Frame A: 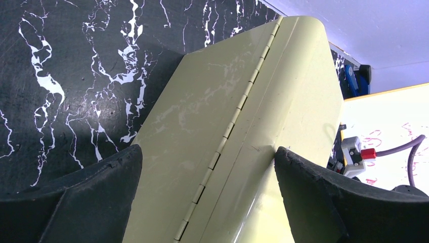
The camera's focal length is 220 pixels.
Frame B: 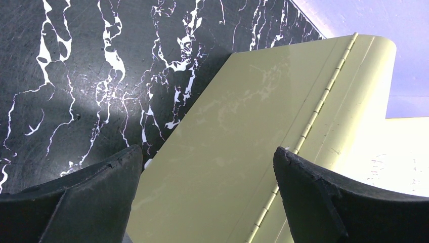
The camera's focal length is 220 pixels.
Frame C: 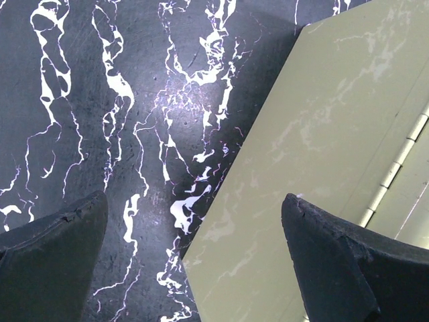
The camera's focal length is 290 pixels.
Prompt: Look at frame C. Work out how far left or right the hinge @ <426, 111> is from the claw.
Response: Right: 106 mm

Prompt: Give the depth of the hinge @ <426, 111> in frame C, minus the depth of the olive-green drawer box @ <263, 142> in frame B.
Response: -60 mm

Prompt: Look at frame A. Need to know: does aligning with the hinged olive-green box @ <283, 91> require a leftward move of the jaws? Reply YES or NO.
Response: NO

